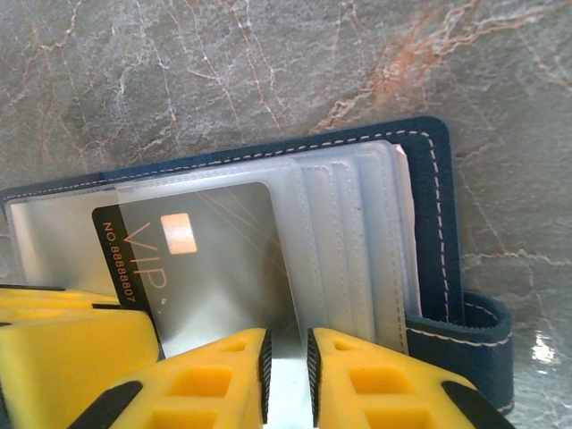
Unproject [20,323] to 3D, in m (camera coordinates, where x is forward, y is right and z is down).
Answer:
(0.075, -0.058, 0.024)

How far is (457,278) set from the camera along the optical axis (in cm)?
7.6

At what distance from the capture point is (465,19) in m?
0.068

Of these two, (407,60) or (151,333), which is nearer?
(407,60)

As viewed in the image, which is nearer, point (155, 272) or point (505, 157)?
point (505, 157)

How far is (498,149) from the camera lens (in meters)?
0.072

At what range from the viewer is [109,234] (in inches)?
4.03

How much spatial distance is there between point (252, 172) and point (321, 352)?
0.141 feet

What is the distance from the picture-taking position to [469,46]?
69 millimetres

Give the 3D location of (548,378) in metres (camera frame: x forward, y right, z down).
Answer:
(0.080, 0.060, 0.039)

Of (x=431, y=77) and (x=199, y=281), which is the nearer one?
(x=431, y=77)

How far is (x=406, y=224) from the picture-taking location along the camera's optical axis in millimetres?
73

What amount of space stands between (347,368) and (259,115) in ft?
0.206

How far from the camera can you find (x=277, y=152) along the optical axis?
0.283ft

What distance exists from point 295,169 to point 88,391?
0.071 meters

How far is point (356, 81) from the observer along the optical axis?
3.12 inches

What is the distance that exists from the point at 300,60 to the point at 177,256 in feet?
0.198

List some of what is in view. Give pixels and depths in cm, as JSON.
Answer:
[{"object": "card holder", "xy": [438, 224], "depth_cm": 7.4}]
